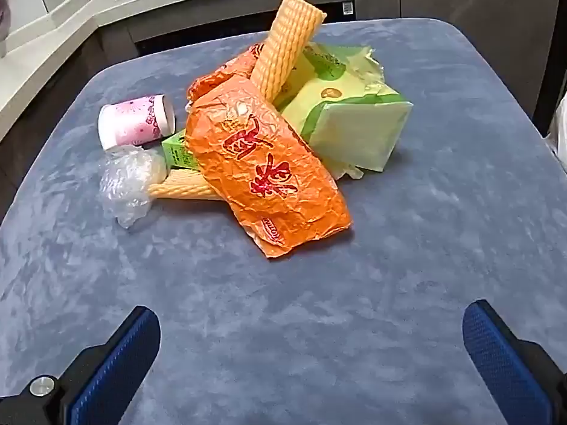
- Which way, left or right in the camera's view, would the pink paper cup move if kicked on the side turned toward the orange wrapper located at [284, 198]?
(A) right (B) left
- B
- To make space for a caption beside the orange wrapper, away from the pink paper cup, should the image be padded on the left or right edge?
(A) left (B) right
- B
